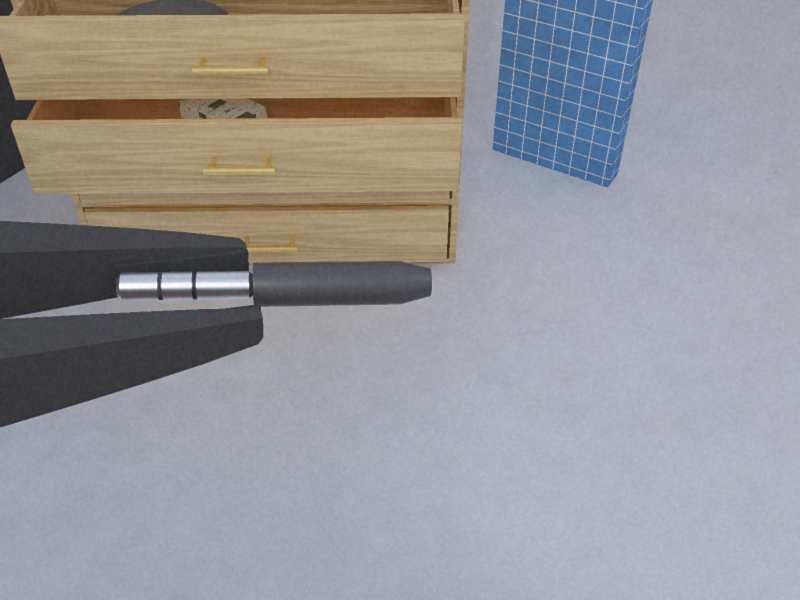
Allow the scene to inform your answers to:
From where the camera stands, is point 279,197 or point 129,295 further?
point 279,197

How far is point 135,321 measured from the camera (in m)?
0.183

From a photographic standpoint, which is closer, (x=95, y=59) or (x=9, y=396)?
(x=9, y=396)

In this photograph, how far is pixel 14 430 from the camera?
1.375 m

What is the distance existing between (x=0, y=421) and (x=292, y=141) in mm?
1132

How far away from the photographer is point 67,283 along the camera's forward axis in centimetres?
20.2

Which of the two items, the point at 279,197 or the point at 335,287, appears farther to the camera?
the point at 279,197

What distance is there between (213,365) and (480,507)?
501mm

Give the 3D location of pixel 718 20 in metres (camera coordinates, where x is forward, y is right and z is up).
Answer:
(2.373, 0.842, 0.738)

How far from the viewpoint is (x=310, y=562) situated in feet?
3.975

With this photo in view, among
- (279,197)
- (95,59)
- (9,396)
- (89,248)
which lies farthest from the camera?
(279,197)

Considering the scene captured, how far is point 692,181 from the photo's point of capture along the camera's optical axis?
1.847 meters

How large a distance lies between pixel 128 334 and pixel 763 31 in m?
2.469

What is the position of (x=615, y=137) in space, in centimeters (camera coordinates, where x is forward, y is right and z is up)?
(174.7, 41.9, 31.6)

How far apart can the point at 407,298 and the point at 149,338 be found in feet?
0.192

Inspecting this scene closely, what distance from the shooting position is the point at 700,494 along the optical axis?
1.291 m

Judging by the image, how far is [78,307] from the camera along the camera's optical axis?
5.163ft

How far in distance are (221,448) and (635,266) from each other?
0.816 metres

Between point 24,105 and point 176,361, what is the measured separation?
182.4 centimetres

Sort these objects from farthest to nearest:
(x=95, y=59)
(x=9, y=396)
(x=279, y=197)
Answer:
(x=279, y=197) > (x=95, y=59) > (x=9, y=396)

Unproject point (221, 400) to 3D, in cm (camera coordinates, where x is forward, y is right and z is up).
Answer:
(141.9, -28.2, -15.9)

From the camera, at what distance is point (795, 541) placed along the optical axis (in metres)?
1.235

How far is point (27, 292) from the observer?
7.91 inches
